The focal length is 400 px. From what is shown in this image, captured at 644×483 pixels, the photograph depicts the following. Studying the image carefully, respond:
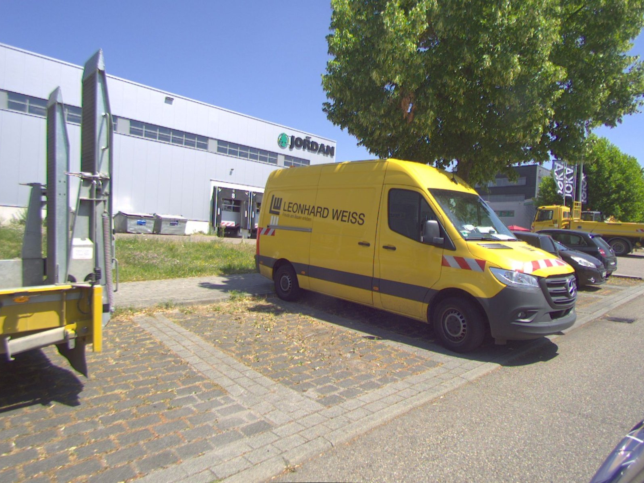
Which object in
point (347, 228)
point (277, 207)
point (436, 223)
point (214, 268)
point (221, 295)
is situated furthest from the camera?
point (214, 268)

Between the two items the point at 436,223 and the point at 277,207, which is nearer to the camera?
the point at 436,223

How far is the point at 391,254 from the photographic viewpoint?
5929mm

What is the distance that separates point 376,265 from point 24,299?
14.4 feet

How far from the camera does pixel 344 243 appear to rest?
21.8 ft

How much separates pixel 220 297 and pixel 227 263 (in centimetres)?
376

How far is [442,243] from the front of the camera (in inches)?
210

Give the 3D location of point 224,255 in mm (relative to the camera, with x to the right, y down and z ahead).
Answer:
(-3107, 430, 12752)

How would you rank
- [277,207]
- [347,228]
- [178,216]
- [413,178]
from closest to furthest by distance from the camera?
[413,178]
[347,228]
[277,207]
[178,216]

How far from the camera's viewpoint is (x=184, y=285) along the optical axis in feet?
26.5

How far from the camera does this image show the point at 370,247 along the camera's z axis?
6232 millimetres

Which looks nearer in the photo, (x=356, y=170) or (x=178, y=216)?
(x=356, y=170)

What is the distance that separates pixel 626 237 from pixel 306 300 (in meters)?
22.7

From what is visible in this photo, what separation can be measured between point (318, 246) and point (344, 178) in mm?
1254

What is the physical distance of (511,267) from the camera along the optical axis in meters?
4.84

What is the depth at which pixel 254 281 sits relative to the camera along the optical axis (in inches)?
356

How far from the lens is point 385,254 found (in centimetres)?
601

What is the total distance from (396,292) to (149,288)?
4.79 m

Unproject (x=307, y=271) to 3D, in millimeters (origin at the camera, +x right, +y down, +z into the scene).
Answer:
(-270, 524, 7328)

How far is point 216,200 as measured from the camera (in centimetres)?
3485

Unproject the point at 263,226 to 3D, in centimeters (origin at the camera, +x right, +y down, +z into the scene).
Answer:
(-126, -32, 849)

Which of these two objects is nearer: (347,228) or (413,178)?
(413,178)

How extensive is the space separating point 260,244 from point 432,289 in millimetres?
4204
